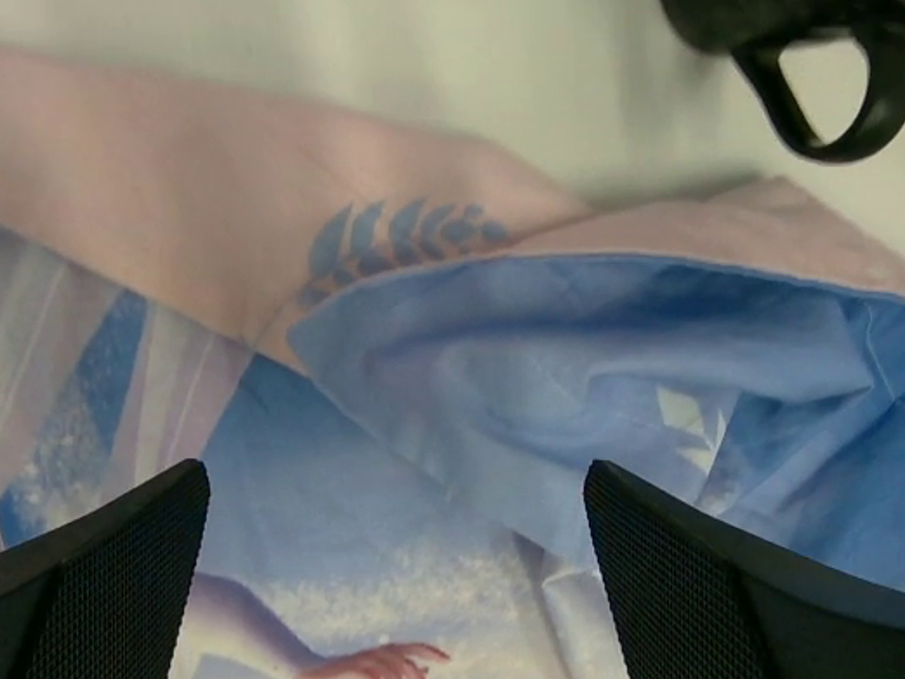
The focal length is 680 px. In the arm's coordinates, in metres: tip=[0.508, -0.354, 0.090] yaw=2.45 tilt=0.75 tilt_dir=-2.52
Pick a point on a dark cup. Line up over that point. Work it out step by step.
Dark cup: pixel (749, 16)
Spot straight below the gripper: (352, 426)
Gap right in the picture ≈ 0.107 m
Gap up in the picture ≈ 0.114 m
Picture right, in the arm's axes = (cos(yaw), sin(yaw)) = (cos(2.45), sin(2.45)) = (-0.770, 0.638)
Picture up, in the arm's axes = (-sin(yaw), cos(yaw)) = (-0.638, -0.770)
Move = gap right × picture right + gap up × picture up = 0.107 × (-0.770, 0.638) + 0.114 × (-0.638, -0.770) = (-0.155, -0.020) m
Target = tip + move = (0.508, -0.354) + (-0.155, -0.020) = (0.353, -0.374) m
Length of the move = √((-0.155)² + (-0.020)²) = 0.156 m
Already lined up (within 0.02 m)? 0.156 ≥ 0.02, so no
